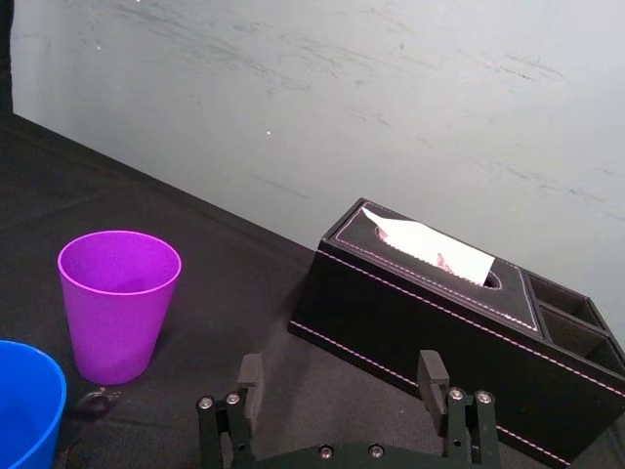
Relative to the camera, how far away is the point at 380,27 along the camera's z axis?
1.933 ft

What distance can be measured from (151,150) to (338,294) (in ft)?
2.196

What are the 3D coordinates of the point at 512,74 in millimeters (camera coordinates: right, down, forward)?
(283, -240, 551)

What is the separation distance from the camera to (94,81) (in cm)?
79.9

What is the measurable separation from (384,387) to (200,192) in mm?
619

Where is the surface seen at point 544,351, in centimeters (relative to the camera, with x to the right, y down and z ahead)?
(15.7, 7.6, 26.2)

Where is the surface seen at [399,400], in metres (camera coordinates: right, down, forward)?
(0.067, 0.127, 0.306)

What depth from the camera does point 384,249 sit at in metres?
0.310

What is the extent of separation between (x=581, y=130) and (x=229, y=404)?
0.614 meters

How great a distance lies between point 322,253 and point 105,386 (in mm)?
168

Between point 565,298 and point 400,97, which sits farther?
point 400,97

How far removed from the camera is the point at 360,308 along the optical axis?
30.0cm

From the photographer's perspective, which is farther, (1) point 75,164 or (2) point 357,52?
(2) point 357,52

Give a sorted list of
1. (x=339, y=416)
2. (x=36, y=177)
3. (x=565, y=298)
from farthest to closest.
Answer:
1. (x=36, y=177)
2. (x=565, y=298)
3. (x=339, y=416)

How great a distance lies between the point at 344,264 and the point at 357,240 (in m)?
0.027

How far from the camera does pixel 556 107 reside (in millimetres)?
546

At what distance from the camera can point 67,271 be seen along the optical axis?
21.3 centimetres

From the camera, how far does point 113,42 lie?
0.751 meters

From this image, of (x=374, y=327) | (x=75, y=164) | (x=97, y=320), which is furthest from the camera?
(x=75, y=164)

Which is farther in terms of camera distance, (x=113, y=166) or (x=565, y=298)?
(x=113, y=166)

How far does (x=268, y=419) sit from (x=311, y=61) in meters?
0.571

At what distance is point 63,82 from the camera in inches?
32.46

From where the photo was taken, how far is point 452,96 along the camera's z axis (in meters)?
0.587
